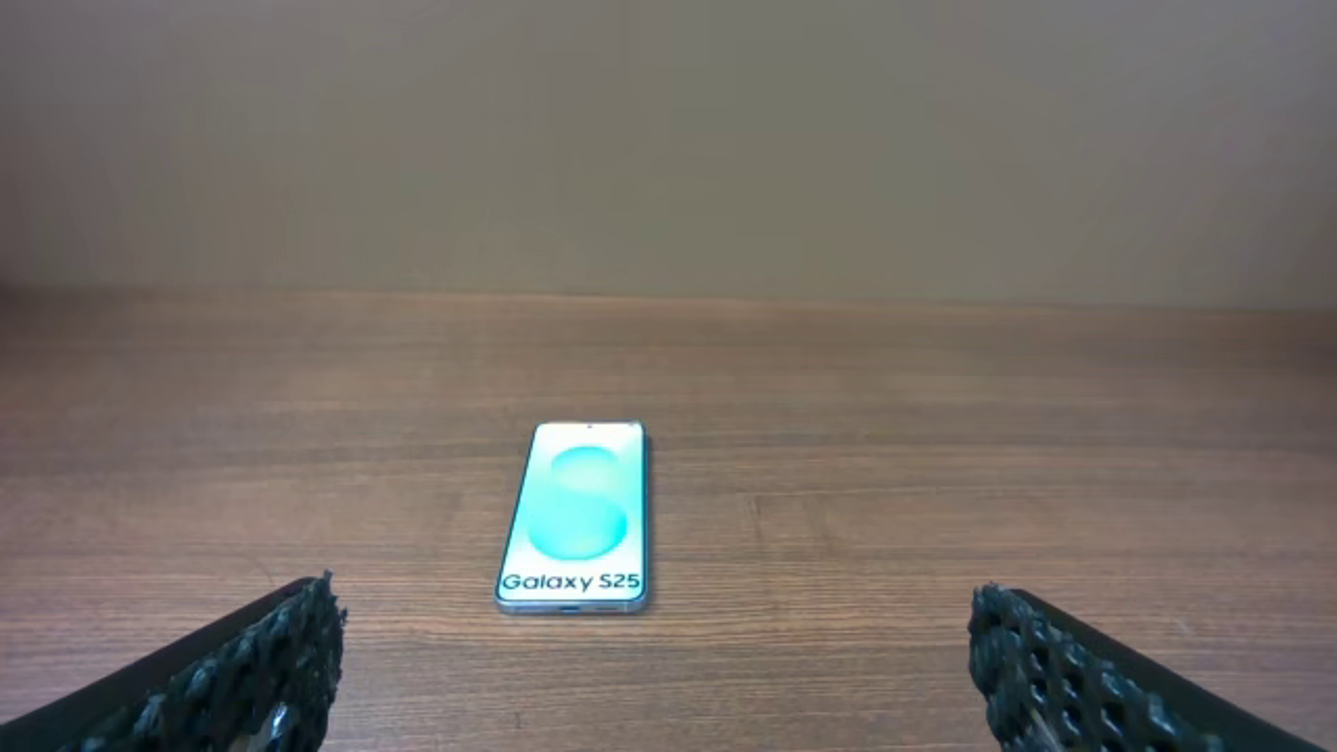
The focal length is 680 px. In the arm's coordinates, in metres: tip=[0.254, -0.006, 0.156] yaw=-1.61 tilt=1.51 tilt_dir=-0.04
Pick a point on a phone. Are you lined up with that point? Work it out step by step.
Phone: pixel (575, 521)
Where the gripper would land if lowered straight down: below the picture
Offset right in the picture ~ -0.041 m
Offset up in the picture ~ 0.200 m
Picture right, in the arm's axes = (cos(yaw), sin(yaw)) = (cos(-1.61), sin(-1.61)) = (-0.039, -0.999)
Picture up, in the arm's axes = (-sin(yaw), cos(yaw)) = (0.999, -0.039)
Move = offset right * picture right + offset up * picture up = -0.041 * (-0.039, -0.999) + 0.200 * (0.999, -0.039) = (0.201, 0.033) m
New position = tip + move = (0.254, -0.006) + (0.201, 0.033) = (0.455, 0.027) m
Distance to move = sqrt(0.201**2 + 0.033**2) = 0.204 m
Lined up (within 0.02 m)? 0.204 >= 0.02, so no
